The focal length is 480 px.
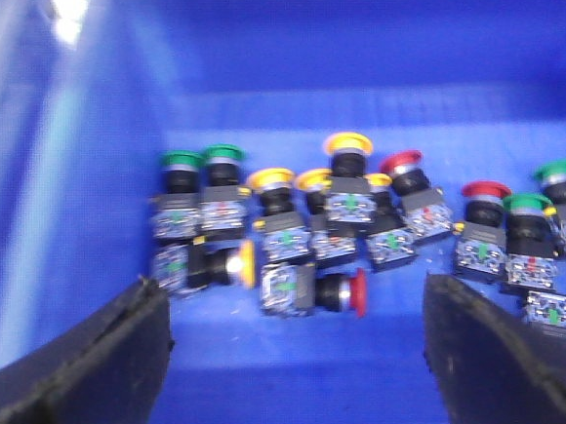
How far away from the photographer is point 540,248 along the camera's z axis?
1.179ft

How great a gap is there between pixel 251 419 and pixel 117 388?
28.7 centimetres

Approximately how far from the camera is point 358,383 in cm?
35.6

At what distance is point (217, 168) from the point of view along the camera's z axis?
397 millimetres

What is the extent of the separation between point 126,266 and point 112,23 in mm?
165

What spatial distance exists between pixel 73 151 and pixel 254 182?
0.525 ft

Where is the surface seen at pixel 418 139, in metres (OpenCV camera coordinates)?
(0.125, -0.067, 0.439)

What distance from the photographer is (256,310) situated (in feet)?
1.238

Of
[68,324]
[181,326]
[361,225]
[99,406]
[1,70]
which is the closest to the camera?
[99,406]

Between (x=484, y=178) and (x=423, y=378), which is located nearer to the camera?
(x=423, y=378)

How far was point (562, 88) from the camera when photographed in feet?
1.497

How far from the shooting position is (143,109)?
1.259 feet

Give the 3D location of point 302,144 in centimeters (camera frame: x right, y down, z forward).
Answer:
(1.8, -6.2, 44.0)

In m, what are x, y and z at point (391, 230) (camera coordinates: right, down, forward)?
(0.085, 0.014, 0.374)

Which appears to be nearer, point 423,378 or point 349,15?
point 423,378

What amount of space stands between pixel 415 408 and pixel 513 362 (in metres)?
0.301

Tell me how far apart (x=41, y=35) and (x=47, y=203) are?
0.163m

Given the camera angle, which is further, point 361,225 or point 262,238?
point 262,238

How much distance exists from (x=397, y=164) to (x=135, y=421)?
33.6cm

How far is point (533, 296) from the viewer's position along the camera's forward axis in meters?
0.348

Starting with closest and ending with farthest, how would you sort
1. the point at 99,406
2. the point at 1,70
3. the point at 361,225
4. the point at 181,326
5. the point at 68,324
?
1. the point at 99,406
2. the point at 68,324
3. the point at 1,70
4. the point at 361,225
5. the point at 181,326

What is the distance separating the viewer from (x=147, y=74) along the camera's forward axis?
15.50 inches

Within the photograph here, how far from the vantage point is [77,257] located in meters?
0.266
